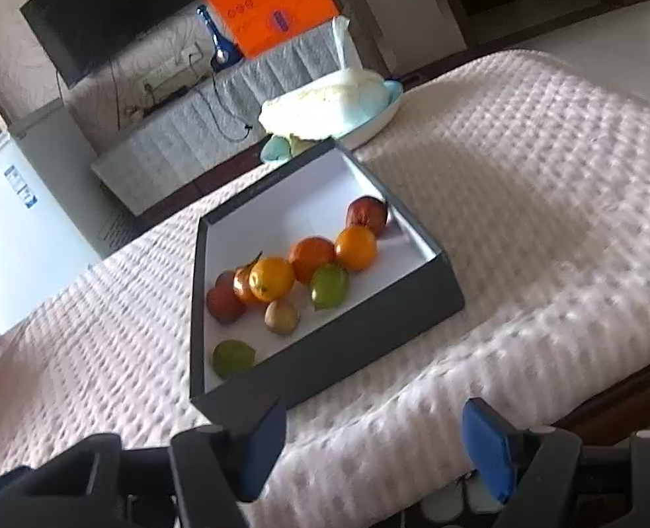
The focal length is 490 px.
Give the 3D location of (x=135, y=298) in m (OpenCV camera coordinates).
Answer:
(-0.238, 0.041, 0.582)

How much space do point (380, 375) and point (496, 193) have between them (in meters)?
0.179

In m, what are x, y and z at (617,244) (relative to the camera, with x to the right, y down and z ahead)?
(0.171, -0.013, 0.252)

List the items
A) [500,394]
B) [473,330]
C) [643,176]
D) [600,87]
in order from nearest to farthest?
[500,394] → [473,330] → [643,176] → [600,87]

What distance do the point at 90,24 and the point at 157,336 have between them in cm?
214.7

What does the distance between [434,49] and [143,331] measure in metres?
2.099

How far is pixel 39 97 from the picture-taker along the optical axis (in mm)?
2166

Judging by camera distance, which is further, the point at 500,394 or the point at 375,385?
the point at 375,385

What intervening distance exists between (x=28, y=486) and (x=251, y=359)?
10.93 inches

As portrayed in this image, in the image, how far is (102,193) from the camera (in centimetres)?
216.0

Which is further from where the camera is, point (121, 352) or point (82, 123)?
point (82, 123)

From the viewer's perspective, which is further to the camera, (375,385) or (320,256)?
(320,256)

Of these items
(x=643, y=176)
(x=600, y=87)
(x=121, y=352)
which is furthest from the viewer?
(x=121, y=352)

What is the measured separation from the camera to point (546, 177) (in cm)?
34.8

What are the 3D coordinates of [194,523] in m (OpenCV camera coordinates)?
(-0.020, 0.037, 0.062)

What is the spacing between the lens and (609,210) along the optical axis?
0.922ft

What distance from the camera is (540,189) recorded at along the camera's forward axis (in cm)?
34.0

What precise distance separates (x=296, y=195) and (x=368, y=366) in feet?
0.944

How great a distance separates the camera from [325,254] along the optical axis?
368 millimetres

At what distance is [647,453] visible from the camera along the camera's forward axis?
0.067 meters

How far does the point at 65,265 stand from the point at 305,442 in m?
2.056

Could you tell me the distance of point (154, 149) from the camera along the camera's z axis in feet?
6.453

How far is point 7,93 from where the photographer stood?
2129mm
